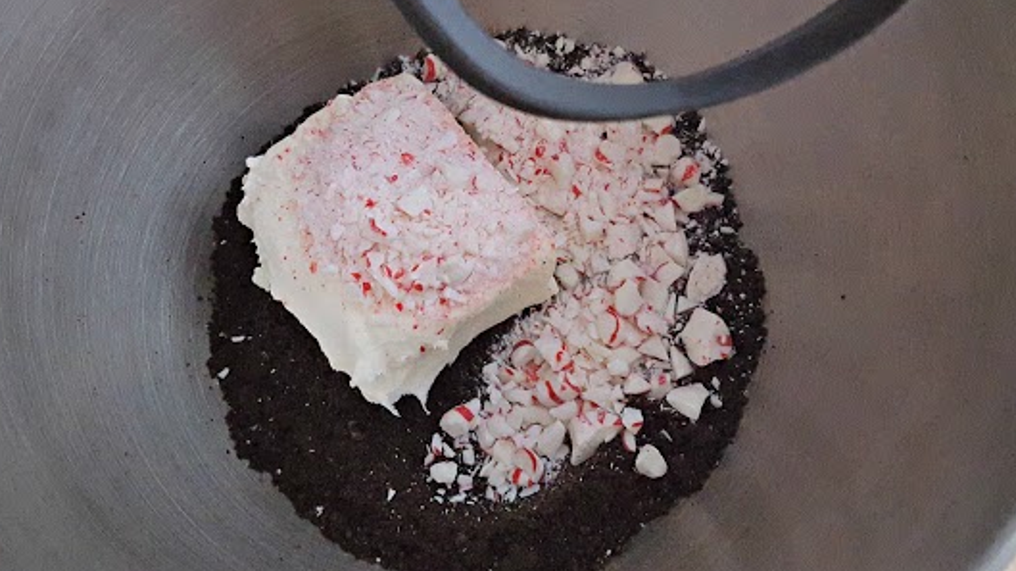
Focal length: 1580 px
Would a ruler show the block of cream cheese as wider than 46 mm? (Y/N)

Y

